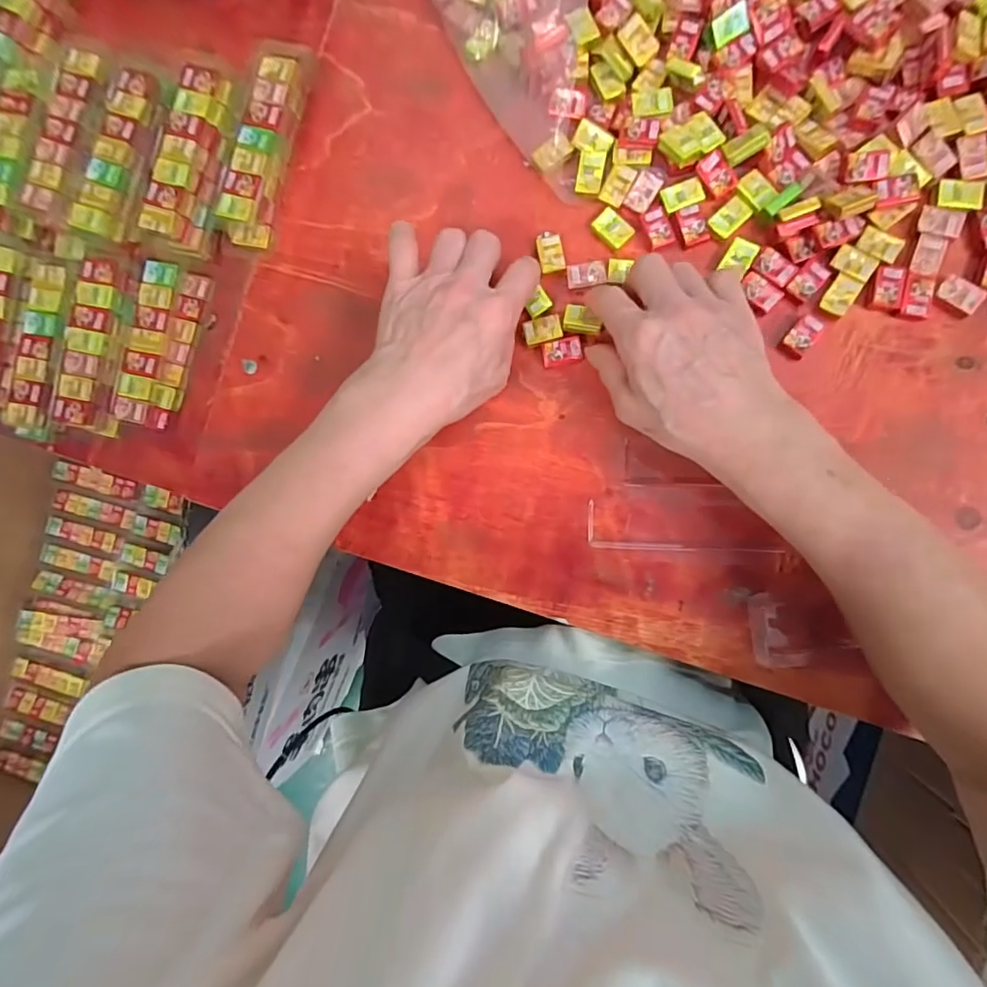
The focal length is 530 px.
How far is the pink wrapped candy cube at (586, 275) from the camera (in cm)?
35.7
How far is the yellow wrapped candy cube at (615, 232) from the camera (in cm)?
35.6
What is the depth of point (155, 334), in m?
0.388
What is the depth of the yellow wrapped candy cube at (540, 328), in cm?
35.9
